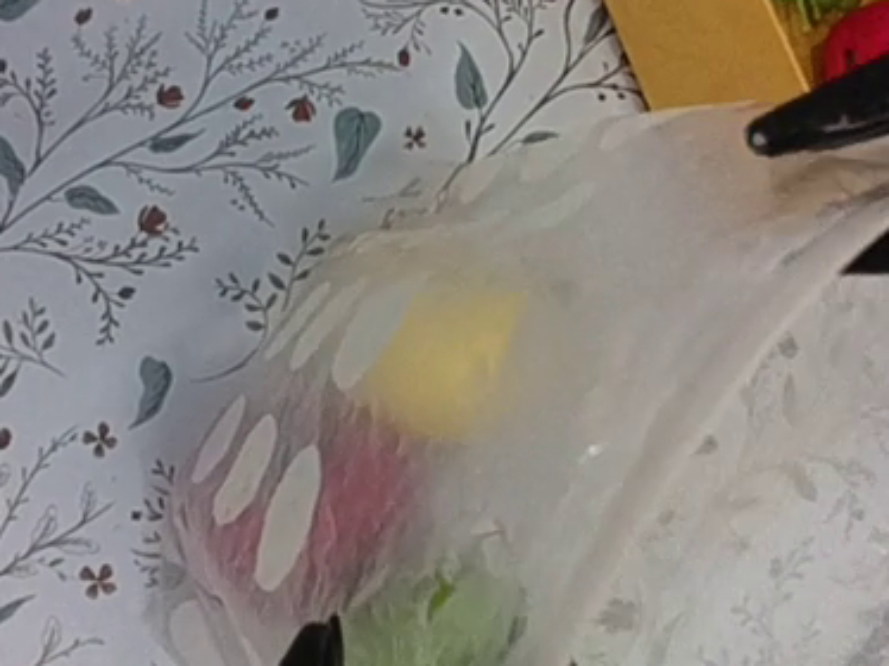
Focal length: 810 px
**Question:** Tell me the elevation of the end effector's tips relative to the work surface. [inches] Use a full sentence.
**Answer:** The fingertips are 8.5 inches off the work surface.

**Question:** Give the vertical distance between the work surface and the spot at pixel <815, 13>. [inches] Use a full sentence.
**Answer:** Relative to the work surface, the height of the spot at pixel <815, 13> is 0.7 inches.

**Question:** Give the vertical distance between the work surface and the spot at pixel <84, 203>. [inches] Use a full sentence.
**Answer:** The spot at pixel <84, 203> is 0.0 inches above the work surface.

